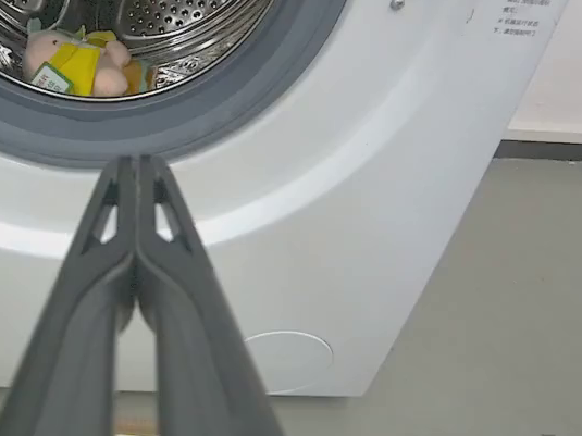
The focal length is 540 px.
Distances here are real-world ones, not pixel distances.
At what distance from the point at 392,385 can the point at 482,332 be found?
173 mm

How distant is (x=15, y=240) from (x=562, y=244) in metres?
0.88

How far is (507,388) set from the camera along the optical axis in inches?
29.67

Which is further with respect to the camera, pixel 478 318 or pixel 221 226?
pixel 478 318

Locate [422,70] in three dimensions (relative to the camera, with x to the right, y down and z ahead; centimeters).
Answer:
(8.9, -10.3, 39.0)

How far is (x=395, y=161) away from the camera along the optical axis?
425mm

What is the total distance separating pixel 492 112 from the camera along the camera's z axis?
414 millimetres

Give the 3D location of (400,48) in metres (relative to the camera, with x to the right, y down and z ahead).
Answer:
(0.075, -0.117, 0.384)

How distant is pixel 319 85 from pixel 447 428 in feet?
1.52

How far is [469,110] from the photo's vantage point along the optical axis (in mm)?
408

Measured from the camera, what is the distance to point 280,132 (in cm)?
41.2

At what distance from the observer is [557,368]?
79.9 cm

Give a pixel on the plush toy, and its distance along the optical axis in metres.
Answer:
(77, 67), 0.486 metres

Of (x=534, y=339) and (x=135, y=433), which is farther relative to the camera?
(x=534, y=339)

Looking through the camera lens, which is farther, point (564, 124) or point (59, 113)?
point (564, 124)

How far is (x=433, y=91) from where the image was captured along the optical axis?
1.282 ft

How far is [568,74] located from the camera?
1070 mm

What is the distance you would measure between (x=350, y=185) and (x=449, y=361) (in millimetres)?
413
